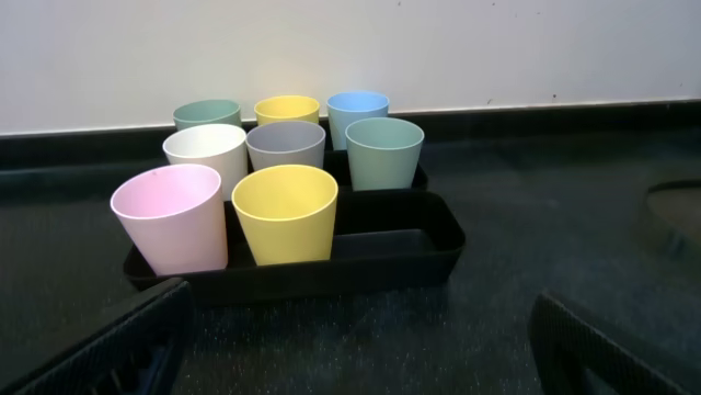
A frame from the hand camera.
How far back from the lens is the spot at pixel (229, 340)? The depth is 0.252 m.
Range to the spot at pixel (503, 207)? About 0.385 m.
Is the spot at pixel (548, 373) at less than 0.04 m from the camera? no
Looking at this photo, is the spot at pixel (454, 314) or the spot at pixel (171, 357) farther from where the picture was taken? The more distant is the spot at pixel (454, 314).
